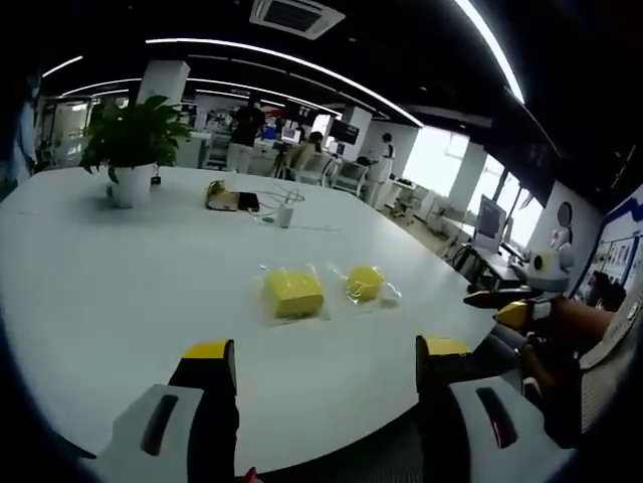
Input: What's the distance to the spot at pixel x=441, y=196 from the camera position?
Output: 4.60 meters.
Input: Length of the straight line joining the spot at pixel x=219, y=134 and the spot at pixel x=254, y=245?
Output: 2.93 meters.
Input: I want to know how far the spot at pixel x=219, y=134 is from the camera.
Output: 2.55 meters.
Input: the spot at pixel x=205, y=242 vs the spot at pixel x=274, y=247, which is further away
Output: The spot at pixel x=274, y=247.
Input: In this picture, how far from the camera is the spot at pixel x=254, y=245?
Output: 0.50 meters.
